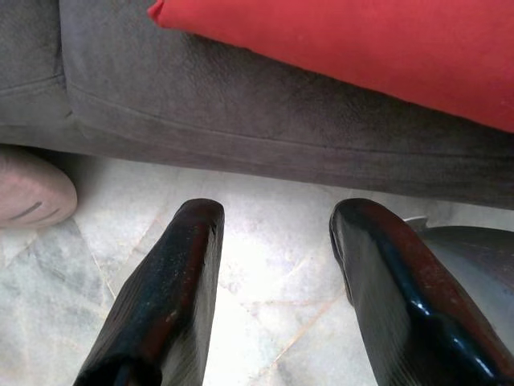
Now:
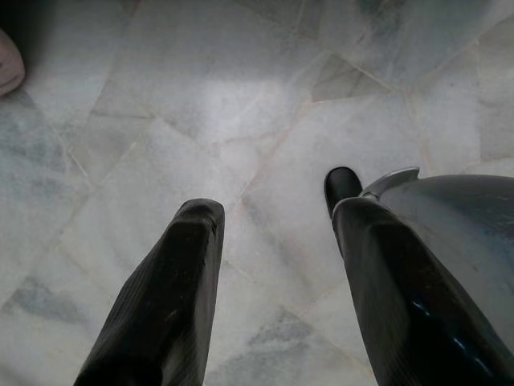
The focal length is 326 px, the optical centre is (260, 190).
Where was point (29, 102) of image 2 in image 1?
[76, 230]
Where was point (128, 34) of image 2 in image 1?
[180, 182]
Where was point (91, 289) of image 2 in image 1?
out of view
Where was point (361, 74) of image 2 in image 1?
hidden
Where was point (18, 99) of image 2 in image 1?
[66, 226]
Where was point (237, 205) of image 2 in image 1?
[272, 369]
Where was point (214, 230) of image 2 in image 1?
on the gripper
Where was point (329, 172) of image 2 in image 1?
hidden
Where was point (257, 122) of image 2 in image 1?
[300, 288]
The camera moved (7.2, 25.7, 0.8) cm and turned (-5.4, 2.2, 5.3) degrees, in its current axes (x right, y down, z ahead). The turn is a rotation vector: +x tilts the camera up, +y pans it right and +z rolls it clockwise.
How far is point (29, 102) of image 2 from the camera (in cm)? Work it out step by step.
Same point in image 1: (76, 230)
Lens distortion: small
Corrected for the turn = (76, 230) rotated by (5.4, -2.2, -5.3) degrees = (64, 217)
Disparity in y = 217 - 102 = 115 px
Pixels from centre = 217 - 190 = 27 px
Depth = (focal length * move down - pixels from centre * move ahead) / disparity = (326 * 25.7 - 27 * 0.8) / 115 = (8378.2 - 21.6) / 115 = 8356.6 / 115 = 72.7 cm
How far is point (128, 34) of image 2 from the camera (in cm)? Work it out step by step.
Same point in image 1: (180, 182)
Lens distortion: small
Corrected for the turn = (180, 182) rotated by (5.4, -2.2, -5.3) degrees = (164, 159)
Disparity in y = 159 - 34 = 125 px
Pixels from centre = 159 - 190 = -31 px
Depth = (focal length * move down - pixels from centre * move ahead) / disparity = (326 * 25.7 - (-31) * 0.8) / 125 = (8378.2 - (-24.8)) / 125 = 8403 / 125 = 67.2 cm
